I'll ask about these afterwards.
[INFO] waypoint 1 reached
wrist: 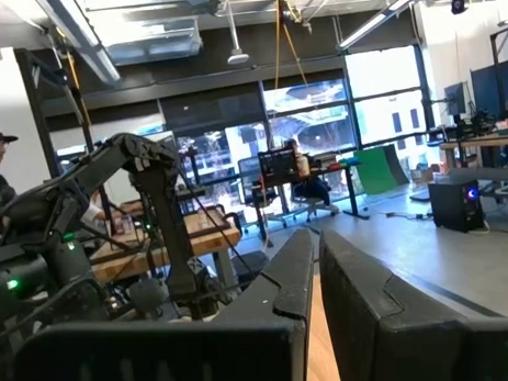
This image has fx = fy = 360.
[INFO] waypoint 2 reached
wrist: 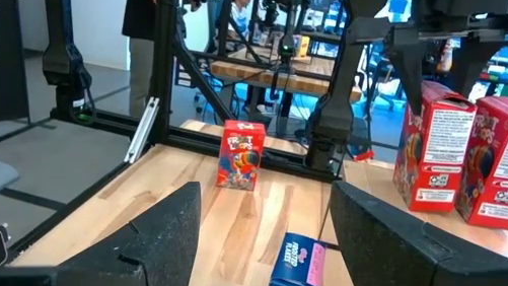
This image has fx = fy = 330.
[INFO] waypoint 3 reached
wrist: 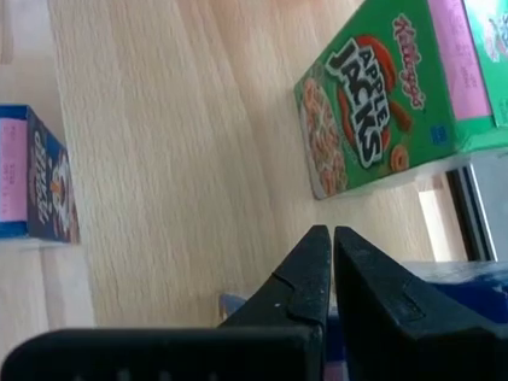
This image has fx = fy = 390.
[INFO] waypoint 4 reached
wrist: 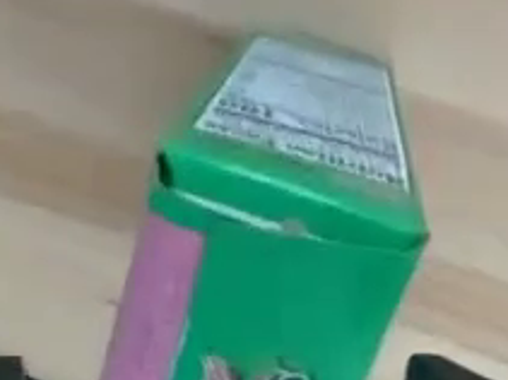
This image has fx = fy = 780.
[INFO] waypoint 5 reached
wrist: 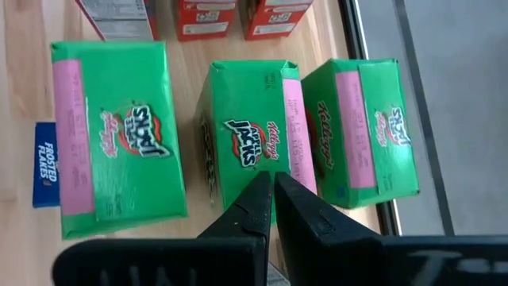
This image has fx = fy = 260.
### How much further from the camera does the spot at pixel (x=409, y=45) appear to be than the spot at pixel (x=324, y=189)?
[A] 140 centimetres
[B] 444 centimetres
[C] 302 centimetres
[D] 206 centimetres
[A] 140 centimetres

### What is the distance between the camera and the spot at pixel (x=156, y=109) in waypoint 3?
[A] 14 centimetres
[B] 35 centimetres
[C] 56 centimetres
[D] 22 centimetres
[D] 22 centimetres

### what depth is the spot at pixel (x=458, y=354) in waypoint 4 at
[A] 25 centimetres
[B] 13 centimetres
[A] 25 centimetres

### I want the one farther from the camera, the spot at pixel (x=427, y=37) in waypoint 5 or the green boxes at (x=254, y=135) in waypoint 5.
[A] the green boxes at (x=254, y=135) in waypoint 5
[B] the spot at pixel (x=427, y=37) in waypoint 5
[B] the spot at pixel (x=427, y=37) in waypoint 5

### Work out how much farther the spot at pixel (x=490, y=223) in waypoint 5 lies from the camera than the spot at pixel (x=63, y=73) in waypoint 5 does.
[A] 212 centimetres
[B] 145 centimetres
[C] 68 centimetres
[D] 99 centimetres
[B] 145 centimetres

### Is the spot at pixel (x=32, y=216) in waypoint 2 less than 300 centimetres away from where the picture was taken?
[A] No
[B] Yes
[B] Yes

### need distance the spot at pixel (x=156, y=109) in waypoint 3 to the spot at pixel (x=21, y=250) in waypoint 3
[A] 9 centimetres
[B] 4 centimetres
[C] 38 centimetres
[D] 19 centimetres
[D] 19 centimetres

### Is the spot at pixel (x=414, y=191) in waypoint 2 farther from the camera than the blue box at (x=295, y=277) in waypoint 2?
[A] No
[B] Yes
[B] Yes

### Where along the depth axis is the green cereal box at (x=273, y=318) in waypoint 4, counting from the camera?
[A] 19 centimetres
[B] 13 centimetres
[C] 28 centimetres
[B] 13 centimetres

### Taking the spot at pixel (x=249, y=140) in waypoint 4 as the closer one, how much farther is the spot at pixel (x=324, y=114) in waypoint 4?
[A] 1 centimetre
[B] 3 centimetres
[B] 3 centimetres

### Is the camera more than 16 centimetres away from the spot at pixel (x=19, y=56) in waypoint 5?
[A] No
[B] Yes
[B] Yes

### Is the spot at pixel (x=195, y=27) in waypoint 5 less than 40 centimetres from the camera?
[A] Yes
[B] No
[A] Yes

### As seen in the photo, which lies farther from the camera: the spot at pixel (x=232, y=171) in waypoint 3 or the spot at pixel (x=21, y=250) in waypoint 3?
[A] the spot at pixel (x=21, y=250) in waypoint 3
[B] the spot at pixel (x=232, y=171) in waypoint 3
[A] the spot at pixel (x=21, y=250) in waypoint 3

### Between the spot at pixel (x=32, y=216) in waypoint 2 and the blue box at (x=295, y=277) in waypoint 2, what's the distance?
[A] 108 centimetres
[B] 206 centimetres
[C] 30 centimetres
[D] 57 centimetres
[B] 206 centimetres

